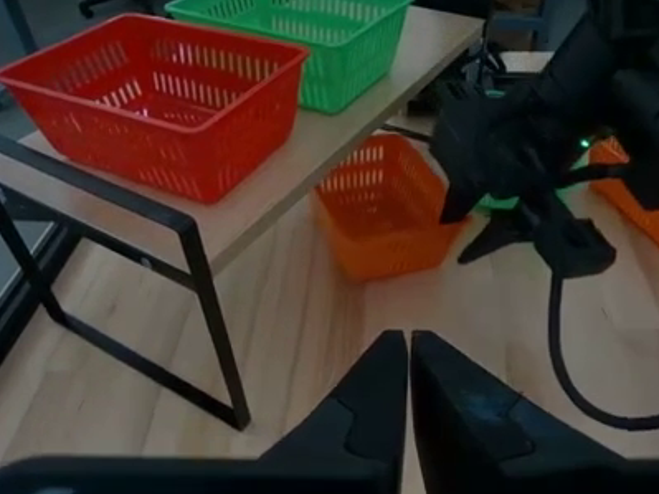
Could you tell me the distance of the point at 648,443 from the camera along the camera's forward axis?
13.46 inches

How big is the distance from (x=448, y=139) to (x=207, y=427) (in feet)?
0.84

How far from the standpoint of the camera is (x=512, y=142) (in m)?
0.32

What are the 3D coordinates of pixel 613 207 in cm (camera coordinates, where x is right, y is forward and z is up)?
(29.1, 52.8, 4.1)

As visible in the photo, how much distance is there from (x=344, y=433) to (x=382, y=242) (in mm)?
378

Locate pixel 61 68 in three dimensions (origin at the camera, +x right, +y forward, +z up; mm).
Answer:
(-164, 344, 110)

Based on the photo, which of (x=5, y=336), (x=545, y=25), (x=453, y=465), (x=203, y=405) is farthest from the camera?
(x=545, y=25)

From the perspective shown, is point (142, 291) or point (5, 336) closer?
point (5, 336)

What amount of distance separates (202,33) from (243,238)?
15.8cm

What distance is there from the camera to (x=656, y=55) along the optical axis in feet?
0.87

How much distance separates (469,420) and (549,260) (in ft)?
0.97

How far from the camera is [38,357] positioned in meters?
0.42

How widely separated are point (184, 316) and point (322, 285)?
4.64 inches

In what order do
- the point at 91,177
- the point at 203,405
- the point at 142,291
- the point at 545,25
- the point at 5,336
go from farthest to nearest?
the point at 545,25 → the point at 142,291 → the point at 5,336 → the point at 203,405 → the point at 91,177

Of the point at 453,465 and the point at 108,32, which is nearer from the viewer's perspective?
the point at 453,465

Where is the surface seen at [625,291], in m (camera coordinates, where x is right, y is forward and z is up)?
(0.257, 0.444, -0.039)

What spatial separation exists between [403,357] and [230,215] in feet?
0.76

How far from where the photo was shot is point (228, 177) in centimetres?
31.2

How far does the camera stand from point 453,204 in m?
0.41

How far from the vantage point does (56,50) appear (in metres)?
0.34

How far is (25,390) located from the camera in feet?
1.32

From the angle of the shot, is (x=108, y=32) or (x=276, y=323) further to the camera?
(x=276, y=323)

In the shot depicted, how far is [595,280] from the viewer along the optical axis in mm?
456
